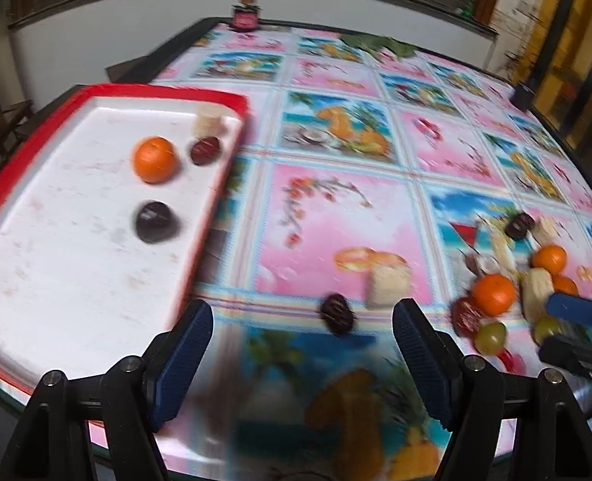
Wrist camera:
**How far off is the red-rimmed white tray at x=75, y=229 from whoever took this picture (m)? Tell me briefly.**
Looks like 0.180 meters.

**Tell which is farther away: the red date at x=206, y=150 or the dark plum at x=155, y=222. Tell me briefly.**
The red date sits farther back.

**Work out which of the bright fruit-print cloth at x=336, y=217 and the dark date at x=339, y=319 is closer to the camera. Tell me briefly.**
That's the dark date.

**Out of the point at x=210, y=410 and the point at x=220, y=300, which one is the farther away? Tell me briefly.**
Looks like the point at x=220, y=300.

